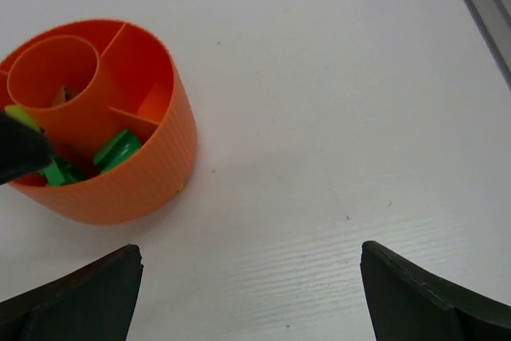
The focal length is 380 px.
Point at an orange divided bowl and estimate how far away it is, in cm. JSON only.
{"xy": [117, 100], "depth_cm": 26.9}
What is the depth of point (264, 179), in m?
0.34
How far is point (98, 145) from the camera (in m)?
0.27
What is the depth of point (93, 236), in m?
0.33
